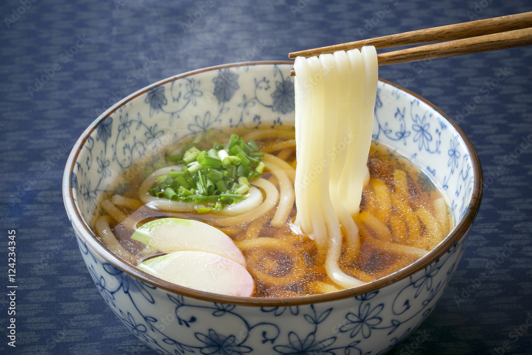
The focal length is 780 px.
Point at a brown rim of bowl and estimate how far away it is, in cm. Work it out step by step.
Position in the image: (263, 300)
Opposite edges: (65, 204), (467, 226)
Size in pixels = √((467 - 65)² + (226 - 204)²) = 403 px
Real size ≈ 16.4 cm
Depth = focal length · real size / size in pixels = 780 · 16.4 / 403 = 31.7 cm
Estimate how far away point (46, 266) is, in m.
0.421
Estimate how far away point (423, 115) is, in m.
0.412
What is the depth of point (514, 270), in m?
0.413
